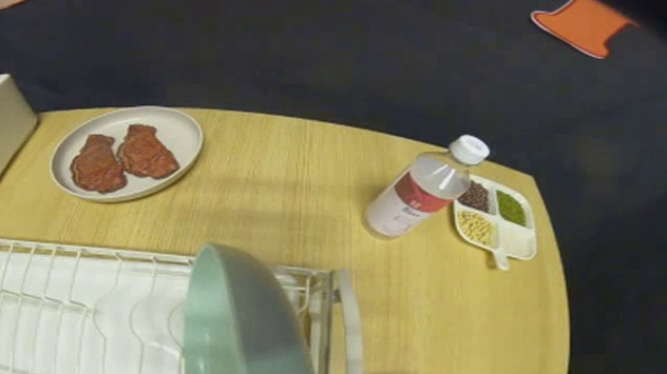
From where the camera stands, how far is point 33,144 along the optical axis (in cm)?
36.9

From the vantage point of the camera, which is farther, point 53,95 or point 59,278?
point 53,95

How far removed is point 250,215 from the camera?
38.8 centimetres

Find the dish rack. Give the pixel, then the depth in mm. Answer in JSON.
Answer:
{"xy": [57, 346], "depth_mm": 228}

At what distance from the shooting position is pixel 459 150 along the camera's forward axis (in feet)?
0.96

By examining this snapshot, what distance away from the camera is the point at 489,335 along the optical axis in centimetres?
38.7

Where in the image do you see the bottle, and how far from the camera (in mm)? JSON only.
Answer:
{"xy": [421, 193], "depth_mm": 324}

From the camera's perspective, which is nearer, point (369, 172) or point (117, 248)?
point (117, 248)

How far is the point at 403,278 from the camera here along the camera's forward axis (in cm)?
39.8

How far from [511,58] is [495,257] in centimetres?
35.0

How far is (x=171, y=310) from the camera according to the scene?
0.29 metres

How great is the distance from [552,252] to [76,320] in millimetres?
679

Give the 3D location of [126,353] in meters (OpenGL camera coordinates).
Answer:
(-0.199, -0.174, -0.250)

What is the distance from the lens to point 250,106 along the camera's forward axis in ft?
1.71

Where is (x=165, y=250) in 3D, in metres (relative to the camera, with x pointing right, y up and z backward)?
(-0.178, -0.071, -0.331)

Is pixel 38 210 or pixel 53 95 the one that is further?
pixel 53 95

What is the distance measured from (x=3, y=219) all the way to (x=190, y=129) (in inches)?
11.15

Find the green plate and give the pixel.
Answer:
[247, 356]

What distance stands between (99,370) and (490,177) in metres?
0.61

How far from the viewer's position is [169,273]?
31.1 centimetres
